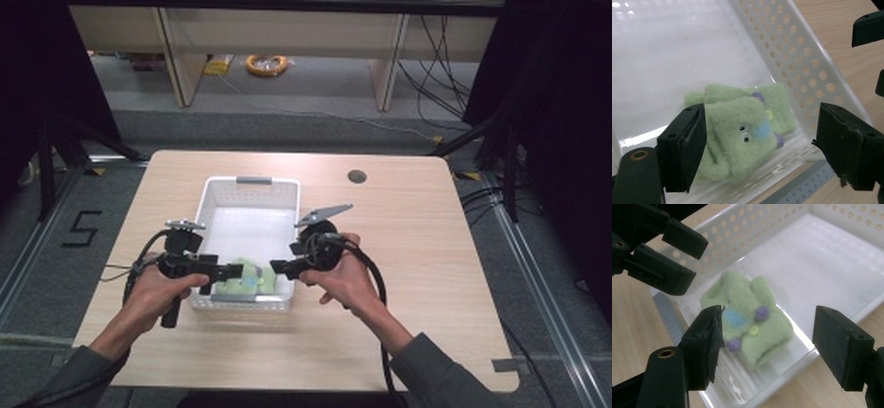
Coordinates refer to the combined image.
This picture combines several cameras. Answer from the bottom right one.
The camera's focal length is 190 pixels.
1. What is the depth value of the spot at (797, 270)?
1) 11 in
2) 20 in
1
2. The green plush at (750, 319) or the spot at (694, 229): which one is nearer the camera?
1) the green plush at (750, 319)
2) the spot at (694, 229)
1
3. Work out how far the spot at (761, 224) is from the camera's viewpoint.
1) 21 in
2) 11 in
2
